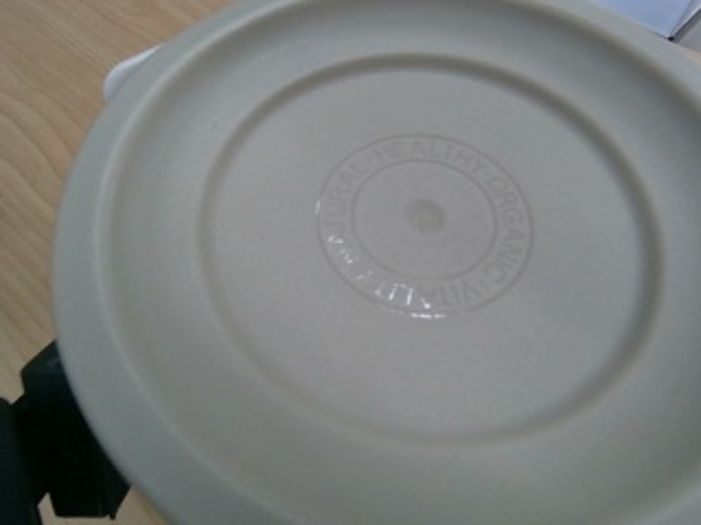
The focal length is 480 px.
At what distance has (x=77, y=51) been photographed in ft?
1.04

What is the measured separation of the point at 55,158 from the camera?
0.26 m

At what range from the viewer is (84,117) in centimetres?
27.9

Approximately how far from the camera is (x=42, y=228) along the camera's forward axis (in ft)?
0.76

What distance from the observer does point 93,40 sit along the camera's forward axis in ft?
1.07

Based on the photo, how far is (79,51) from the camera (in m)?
0.32
